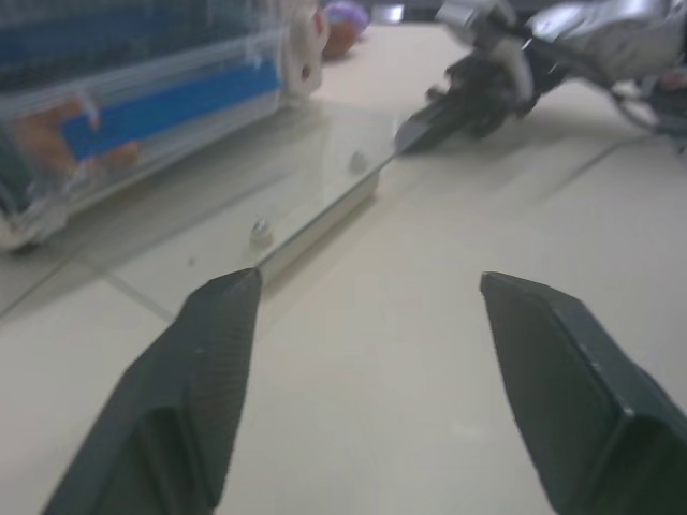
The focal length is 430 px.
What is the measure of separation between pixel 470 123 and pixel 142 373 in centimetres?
38.6

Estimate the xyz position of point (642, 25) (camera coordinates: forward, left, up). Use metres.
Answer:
(0.320, -0.230, 0.180)

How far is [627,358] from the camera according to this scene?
0.210ft

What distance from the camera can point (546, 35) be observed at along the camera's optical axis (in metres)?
0.333

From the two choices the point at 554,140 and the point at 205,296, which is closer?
the point at 205,296

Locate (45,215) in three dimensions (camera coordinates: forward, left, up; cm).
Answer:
(25.0, 17.8, 2.7)

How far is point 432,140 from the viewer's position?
0.379 m

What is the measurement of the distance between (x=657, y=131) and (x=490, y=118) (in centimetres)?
15.4

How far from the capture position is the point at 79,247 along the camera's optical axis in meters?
0.279

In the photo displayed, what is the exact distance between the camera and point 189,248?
273mm

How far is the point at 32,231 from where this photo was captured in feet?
0.823

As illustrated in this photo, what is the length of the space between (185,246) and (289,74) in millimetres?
213

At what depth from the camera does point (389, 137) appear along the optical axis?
38.7 centimetres

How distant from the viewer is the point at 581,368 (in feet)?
0.209

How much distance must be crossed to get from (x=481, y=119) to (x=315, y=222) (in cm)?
20.4

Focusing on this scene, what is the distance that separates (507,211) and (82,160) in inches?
11.00

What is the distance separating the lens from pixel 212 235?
283 mm

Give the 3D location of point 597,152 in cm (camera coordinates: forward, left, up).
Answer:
(35.1, -21.3, 9.0)

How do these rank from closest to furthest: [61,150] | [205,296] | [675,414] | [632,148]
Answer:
1. [675,414]
2. [205,296]
3. [61,150]
4. [632,148]

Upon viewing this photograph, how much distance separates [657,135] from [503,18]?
0.603ft

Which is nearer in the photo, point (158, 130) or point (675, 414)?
point (675, 414)

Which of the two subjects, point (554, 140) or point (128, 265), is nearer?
point (128, 265)

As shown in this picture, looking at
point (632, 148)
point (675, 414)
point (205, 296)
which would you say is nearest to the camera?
point (675, 414)
